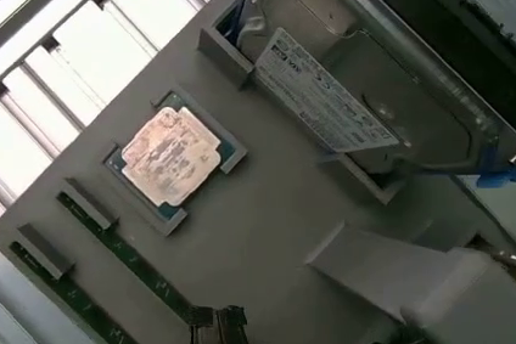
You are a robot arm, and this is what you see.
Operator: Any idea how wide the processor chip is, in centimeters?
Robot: 5.0cm.
